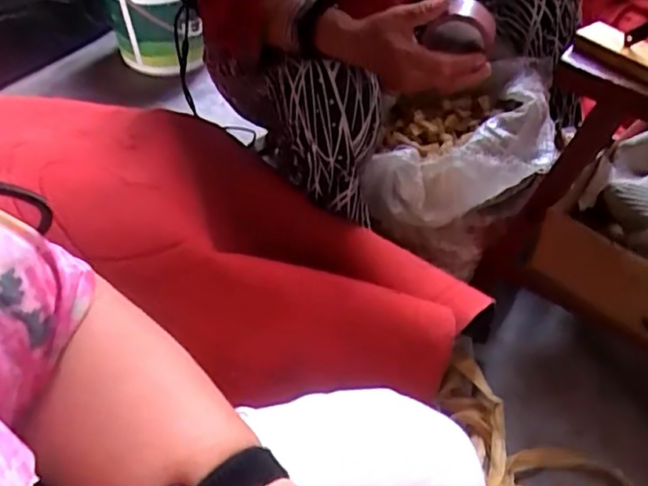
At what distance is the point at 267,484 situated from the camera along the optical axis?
293mm

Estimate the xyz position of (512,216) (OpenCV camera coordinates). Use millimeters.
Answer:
(286, -40, 936)

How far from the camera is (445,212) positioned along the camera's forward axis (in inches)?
35.78

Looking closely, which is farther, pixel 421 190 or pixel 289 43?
pixel 421 190

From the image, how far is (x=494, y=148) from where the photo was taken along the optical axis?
0.871 m

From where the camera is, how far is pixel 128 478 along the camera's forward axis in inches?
11.36

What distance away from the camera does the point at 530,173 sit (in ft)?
2.883

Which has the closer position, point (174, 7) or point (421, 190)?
point (421, 190)

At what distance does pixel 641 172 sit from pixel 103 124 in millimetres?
756

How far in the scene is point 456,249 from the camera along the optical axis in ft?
2.918

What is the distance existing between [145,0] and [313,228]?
2.110 ft

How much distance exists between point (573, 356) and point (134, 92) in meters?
1.037

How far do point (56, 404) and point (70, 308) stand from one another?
0.149 feet

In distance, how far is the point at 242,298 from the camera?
673 millimetres

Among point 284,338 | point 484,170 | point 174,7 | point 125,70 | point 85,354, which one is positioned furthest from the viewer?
point 125,70

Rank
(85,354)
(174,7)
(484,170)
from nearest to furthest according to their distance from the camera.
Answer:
(85,354) < (484,170) < (174,7)

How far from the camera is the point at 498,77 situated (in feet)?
3.198

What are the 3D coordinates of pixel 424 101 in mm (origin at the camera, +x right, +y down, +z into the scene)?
(160, -227, 989)

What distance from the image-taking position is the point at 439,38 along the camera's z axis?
0.649 m

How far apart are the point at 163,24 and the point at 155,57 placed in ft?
0.326

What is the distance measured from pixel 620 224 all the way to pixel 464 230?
21.8 cm

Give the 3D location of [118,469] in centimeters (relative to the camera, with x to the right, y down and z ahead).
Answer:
(-9.4, 10.4, 28.9)

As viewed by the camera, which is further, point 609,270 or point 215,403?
point 609,270
